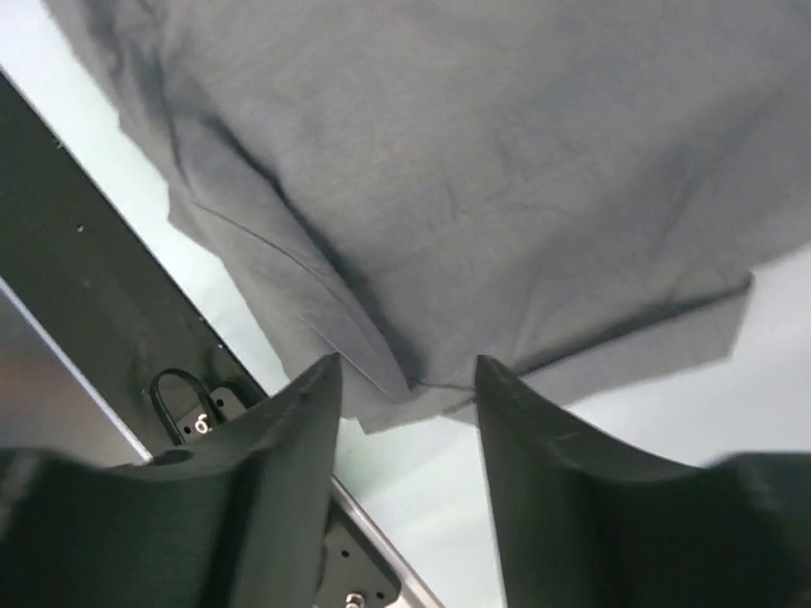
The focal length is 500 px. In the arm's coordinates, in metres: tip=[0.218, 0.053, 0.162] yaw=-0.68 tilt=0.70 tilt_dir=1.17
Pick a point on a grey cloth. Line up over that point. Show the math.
Grey cloth: pixel (482, 165)
Where the gripper would land: (465, 283)
Gap right in the image ≈ 0.008 m
Gap up in the image ≈ 0.065 m
Image right, in the arm's axes = (cos(yaw), sin(yaw)) = (cos(-0.68), sin(-0.68)) = (0.778, -0.629)
Image up, in the arm's axes = (-sin(yaw), cos(yaw)) = (0.629, 0.778)
Move = gap right * image right + gap up * image up = 0.008 * (0.778, -0.629) + 0.065 * (0.629, 0.778) = (0.047, 0.046) m
Goal = tip + move = (0.218, 0.053) + (0.047, 0.046) = (0.265, 0.099) m
Distance to move = sqrt(0.047^2 + 0.046^2) = 0.066 m
Lined up to begin with (within 0.02 m)? 0.066 >= 0.02, so no
